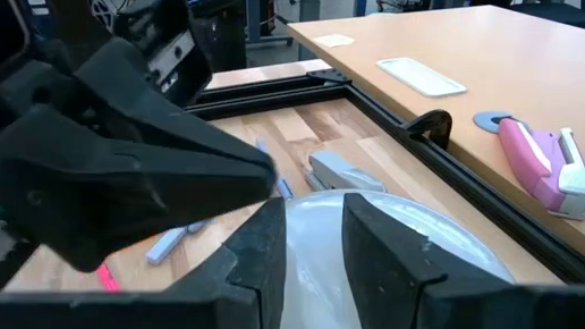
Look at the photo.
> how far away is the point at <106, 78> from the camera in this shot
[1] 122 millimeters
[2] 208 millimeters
1
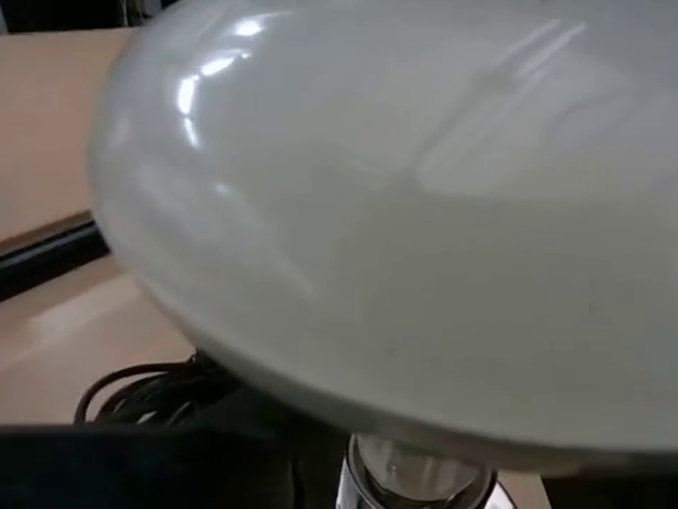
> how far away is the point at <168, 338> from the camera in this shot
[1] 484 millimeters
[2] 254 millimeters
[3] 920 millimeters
2
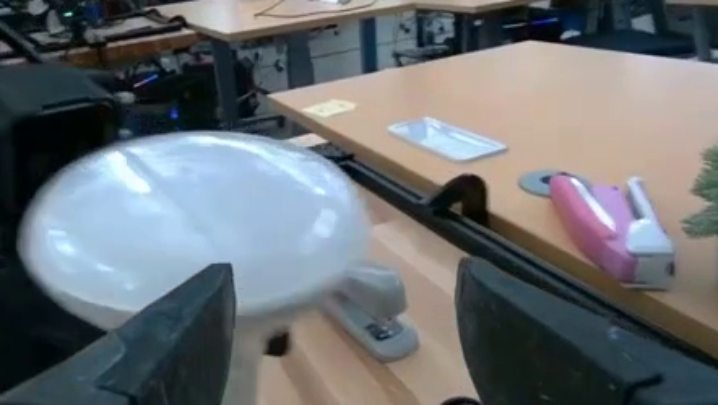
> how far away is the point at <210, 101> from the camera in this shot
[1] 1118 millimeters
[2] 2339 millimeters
2
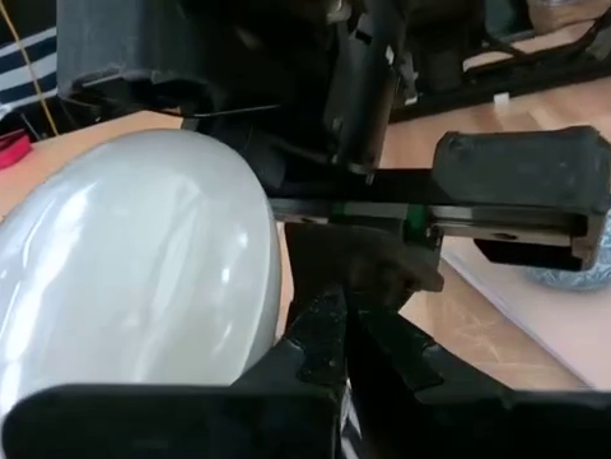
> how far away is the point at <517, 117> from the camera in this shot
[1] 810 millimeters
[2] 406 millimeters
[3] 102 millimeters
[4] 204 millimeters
2
